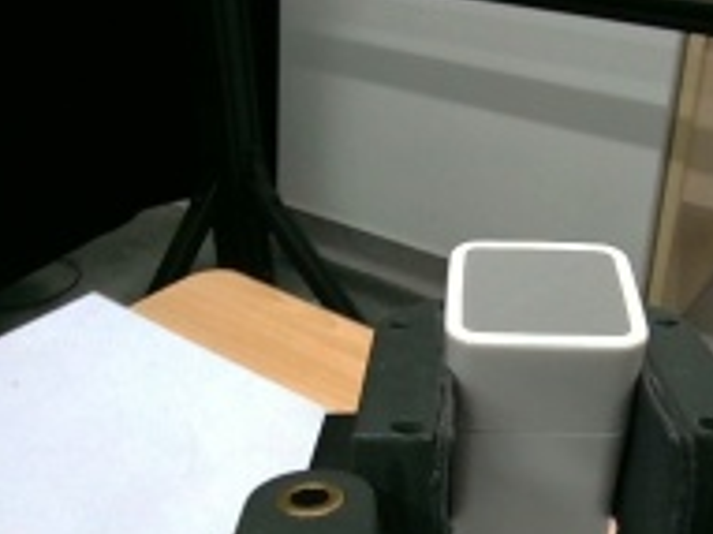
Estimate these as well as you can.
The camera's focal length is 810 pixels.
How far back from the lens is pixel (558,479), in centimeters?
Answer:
8.2 cm
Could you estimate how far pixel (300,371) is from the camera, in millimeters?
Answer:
497 mm
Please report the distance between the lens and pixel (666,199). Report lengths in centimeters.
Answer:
133.1 cm
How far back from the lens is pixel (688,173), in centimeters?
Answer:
130.8 cm
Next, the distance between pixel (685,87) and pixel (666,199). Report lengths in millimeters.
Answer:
190 mm
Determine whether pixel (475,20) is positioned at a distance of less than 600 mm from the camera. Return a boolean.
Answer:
false
